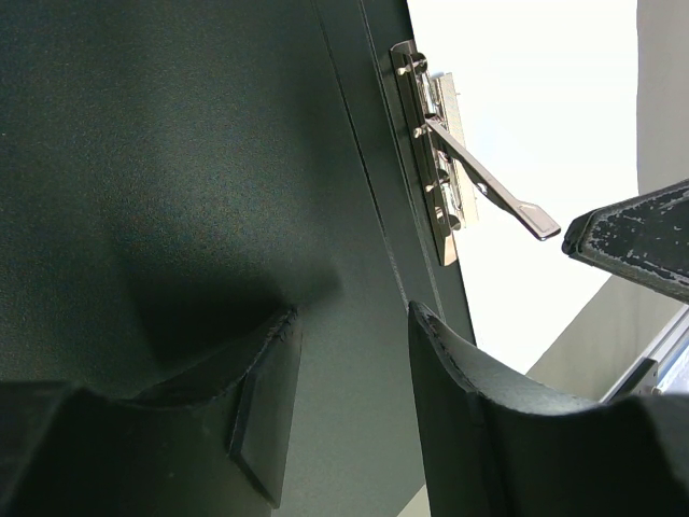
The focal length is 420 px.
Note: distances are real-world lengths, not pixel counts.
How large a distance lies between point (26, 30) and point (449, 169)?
14.7 cm

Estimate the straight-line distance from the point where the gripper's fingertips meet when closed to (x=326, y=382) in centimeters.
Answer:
3.8

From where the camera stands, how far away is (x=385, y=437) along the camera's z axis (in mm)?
198

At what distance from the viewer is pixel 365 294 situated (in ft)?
0.57

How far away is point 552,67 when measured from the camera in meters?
0.23

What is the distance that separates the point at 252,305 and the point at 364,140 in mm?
73

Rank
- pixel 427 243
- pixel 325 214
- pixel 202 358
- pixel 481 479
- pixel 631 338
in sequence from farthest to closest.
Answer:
pixel 631 338, pixel 427 243, pixel 325 214, pixel 202 358, pixel 481 479

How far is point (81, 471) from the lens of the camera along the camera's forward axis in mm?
38

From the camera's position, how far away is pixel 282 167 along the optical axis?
13.9cm

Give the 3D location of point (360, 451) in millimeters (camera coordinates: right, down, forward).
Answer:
(5, 87, 189)

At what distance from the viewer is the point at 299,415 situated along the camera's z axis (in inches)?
6.42

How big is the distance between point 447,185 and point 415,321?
3.03 inches

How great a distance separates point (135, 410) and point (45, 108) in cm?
9.1

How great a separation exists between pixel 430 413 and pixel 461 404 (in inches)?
1.35

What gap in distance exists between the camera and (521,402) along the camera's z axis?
0.214 feet

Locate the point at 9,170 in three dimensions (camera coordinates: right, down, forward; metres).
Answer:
(-0.079, -0.020, 0.096)

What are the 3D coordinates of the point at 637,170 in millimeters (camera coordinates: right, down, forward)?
(234, -72, 338)

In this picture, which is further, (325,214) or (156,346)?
(325,214)

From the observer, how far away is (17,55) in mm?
94

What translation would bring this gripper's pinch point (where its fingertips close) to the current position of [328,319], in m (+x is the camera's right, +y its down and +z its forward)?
(-0.009, 0.004, 0.014)

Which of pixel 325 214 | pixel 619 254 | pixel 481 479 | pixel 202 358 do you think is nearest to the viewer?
pixel 481 479

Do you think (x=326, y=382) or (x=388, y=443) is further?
(x=388, y=443)

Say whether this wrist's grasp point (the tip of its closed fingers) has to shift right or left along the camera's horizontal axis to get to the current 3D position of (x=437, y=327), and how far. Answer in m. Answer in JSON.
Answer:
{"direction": "right", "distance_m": 0.023}

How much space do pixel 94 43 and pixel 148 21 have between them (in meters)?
0.01

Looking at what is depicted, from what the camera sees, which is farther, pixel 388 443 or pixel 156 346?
pixel 388 443

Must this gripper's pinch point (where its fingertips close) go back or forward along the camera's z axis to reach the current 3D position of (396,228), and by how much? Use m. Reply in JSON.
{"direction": "forward", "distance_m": 0.028}

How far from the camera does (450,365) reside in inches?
3.53
